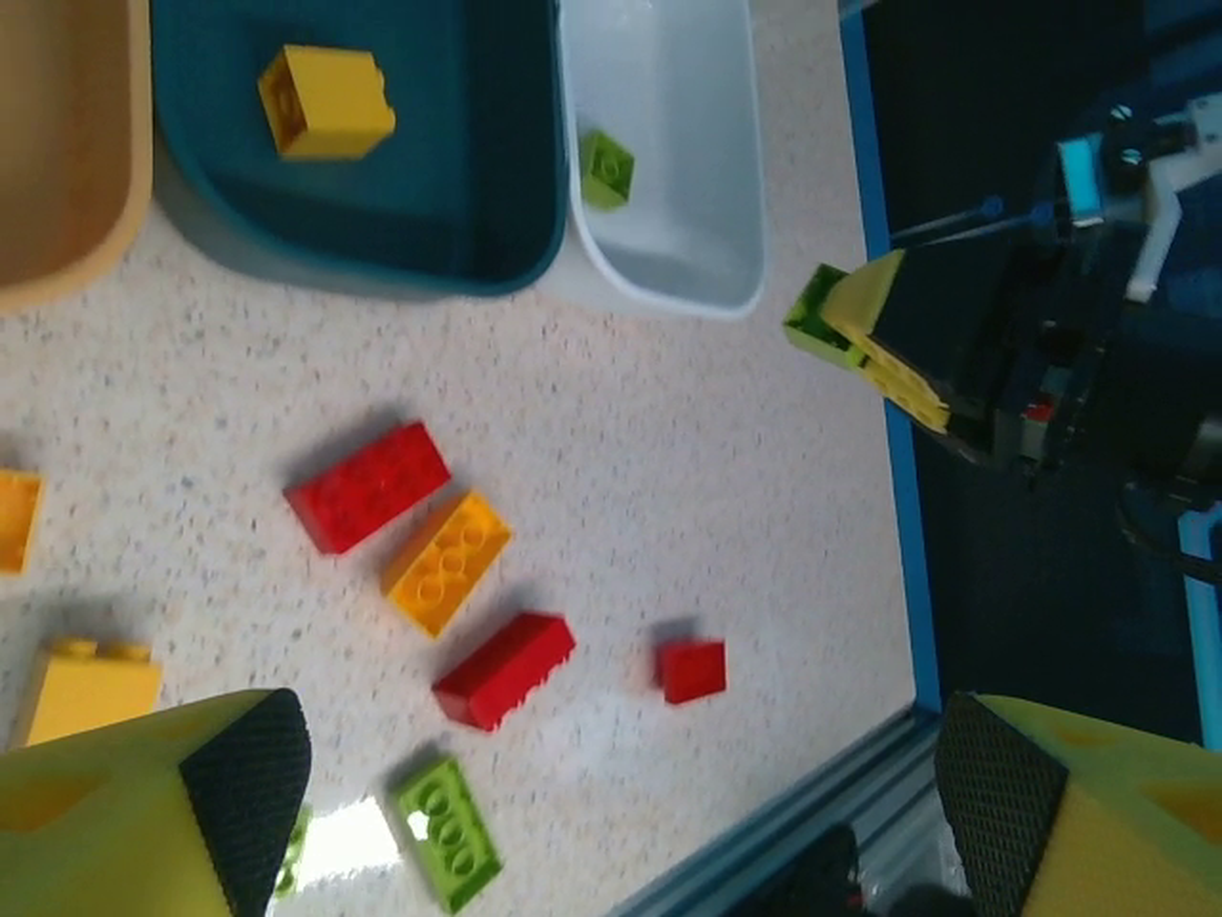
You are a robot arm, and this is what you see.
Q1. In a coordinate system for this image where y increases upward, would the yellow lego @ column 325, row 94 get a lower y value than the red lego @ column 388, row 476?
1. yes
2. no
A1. 2. no

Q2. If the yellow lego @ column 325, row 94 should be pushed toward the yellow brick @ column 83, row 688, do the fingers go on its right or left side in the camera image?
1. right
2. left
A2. 1. right

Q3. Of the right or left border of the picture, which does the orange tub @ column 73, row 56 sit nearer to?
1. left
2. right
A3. 1. left

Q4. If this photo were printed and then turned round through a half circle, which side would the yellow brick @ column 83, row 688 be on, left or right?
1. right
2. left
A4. 1. right

